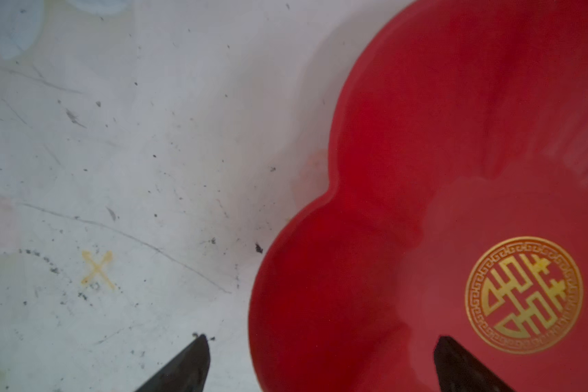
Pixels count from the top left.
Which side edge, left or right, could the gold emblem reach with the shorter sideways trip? Right
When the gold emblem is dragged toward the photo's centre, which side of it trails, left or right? Right
